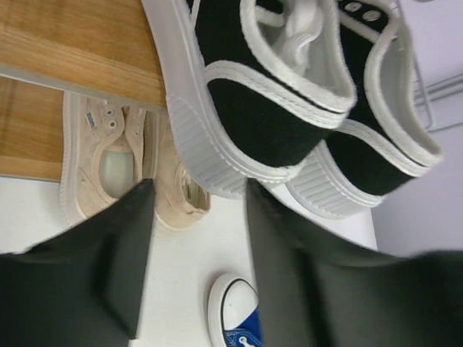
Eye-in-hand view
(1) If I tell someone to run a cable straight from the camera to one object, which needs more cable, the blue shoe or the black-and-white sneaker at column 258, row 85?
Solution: the blue shoe
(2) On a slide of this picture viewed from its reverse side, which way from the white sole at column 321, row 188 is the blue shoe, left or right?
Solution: right
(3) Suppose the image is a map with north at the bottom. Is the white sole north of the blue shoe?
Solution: no
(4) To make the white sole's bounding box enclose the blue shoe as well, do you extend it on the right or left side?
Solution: left
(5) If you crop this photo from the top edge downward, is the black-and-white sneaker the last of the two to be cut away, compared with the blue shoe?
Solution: no
